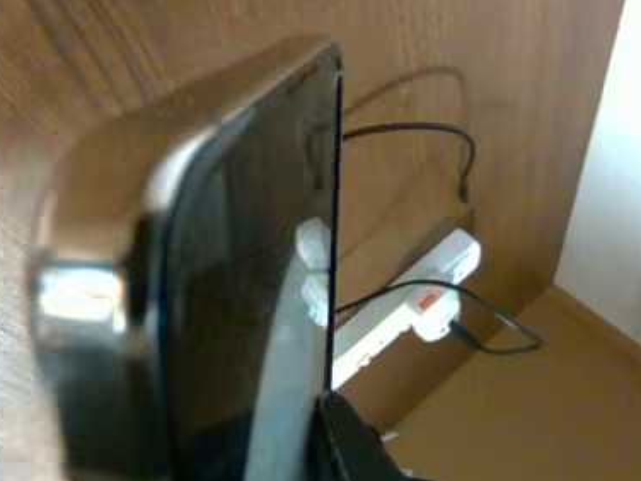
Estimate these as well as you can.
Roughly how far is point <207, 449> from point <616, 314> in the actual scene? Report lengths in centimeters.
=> 96.1 cm
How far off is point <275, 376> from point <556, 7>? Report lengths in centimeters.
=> 44.9 cm
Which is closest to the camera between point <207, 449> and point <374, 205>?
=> point <207, 449>
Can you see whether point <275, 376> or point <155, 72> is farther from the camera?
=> point <155, 72>
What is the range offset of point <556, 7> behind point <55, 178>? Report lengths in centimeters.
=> 18.8 cm
